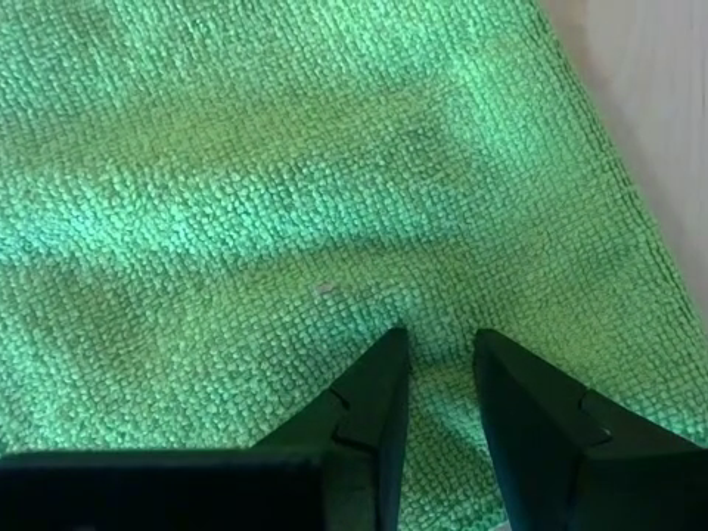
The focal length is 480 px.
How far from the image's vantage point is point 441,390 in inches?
4.07

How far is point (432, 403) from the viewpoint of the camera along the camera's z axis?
10.3 cm

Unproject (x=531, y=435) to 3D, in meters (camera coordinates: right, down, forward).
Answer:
(0.027, 0.026, 0.069)

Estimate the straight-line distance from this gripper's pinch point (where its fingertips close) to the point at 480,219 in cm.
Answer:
3.2

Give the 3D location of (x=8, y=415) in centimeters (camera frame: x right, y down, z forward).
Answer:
(-7.1, 3.1, 10.6)

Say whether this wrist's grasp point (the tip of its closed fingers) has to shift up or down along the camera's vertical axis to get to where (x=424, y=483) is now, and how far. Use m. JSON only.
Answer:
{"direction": "down", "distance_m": 0.027}

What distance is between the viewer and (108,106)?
0.114m

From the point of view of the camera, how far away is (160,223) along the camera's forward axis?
10.8 cm

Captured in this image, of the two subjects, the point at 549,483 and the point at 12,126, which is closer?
the point at 549,483

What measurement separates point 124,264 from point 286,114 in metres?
0.049

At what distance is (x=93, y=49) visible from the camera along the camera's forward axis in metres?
0.115

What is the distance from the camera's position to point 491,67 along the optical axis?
112 millimetres

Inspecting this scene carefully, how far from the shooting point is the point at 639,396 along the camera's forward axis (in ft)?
0.326

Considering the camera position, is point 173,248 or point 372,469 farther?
point 173,248

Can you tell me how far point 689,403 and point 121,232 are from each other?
5.18 inches

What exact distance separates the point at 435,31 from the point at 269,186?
5.5cm

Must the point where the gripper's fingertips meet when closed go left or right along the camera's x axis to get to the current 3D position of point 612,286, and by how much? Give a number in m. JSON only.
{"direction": "right", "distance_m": 0.038}

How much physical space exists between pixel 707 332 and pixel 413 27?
0.105 m

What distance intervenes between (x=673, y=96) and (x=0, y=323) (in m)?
0.168

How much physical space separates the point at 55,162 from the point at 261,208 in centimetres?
4.6

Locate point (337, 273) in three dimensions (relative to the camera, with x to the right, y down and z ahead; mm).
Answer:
(-3, 2, 107)

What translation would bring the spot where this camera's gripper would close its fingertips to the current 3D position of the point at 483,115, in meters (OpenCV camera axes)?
(0.009, -0.056, 0.004)

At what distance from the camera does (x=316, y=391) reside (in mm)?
105

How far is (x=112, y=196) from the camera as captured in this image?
4.26 inches

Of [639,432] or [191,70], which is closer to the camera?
[639,432]
